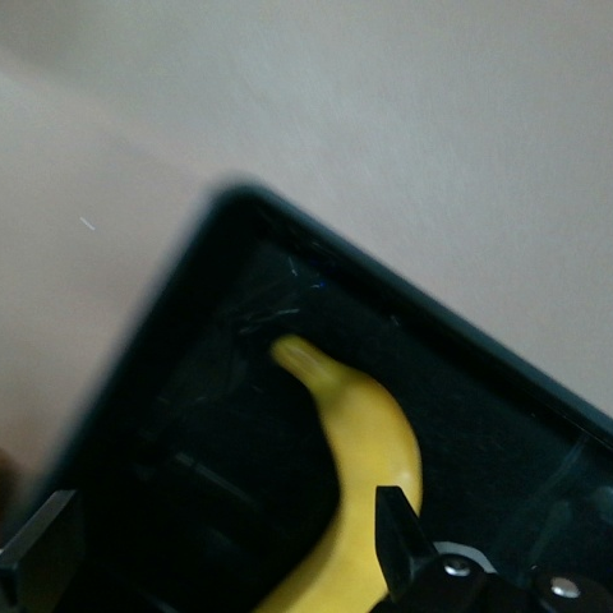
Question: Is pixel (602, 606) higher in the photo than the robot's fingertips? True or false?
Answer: False.

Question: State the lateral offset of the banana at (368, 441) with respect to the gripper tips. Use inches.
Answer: 2.3 in to the right to line up with the banana at (368, 441).

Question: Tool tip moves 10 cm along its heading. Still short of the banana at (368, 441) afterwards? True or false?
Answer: false

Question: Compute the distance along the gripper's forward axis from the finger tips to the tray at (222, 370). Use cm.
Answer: About 9.7 cm along the axis.

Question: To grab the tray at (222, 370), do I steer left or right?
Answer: Pretty sure it's left.

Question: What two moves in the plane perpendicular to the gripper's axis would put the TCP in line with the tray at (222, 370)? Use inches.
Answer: In the gripper's frame, pointing the fingers straight at the tray at (222, 370) calls for a shift of 0.4 in to the left and 0.9 in up.

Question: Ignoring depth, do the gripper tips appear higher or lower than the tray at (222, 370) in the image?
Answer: The gripper tips are lower in the image.

